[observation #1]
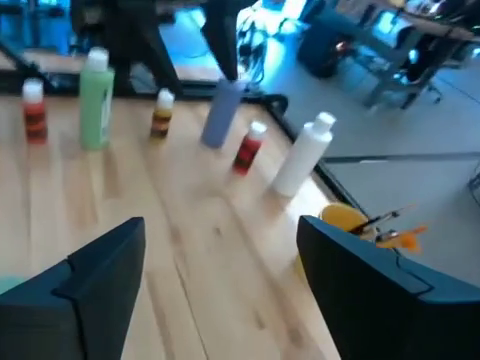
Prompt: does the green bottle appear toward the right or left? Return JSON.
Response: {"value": "left"}

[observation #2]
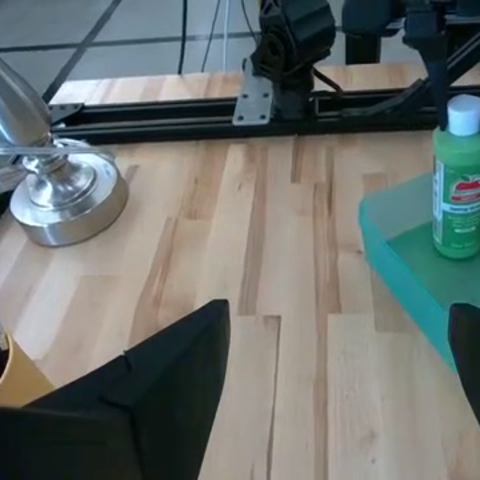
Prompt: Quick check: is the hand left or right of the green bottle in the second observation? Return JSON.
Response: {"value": "left"}

